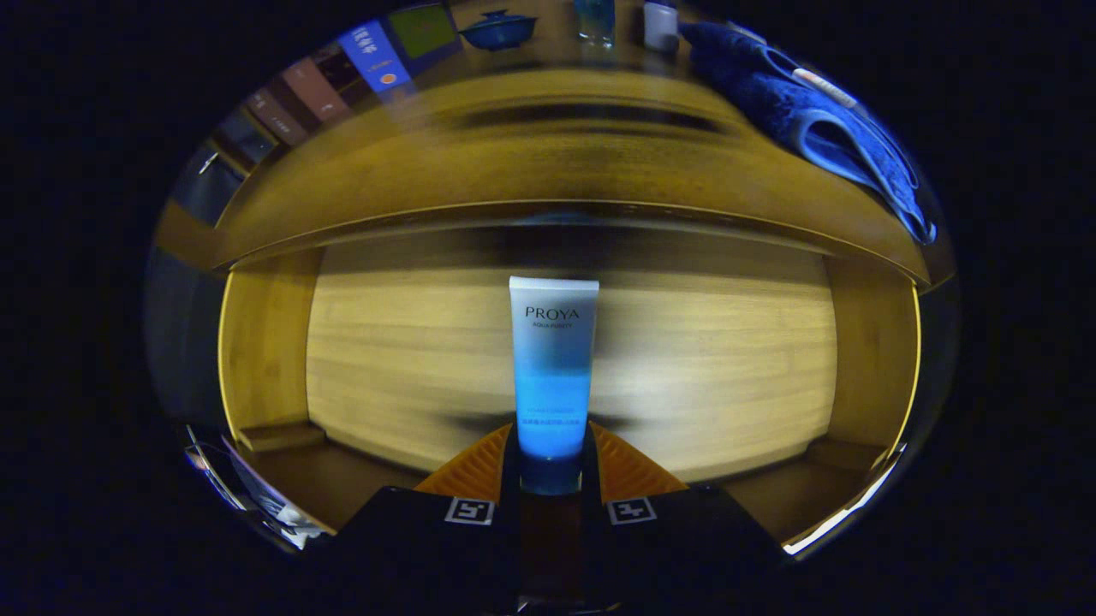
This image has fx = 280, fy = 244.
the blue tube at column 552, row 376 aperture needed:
0.03 m
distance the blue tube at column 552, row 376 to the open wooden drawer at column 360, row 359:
0.17 m
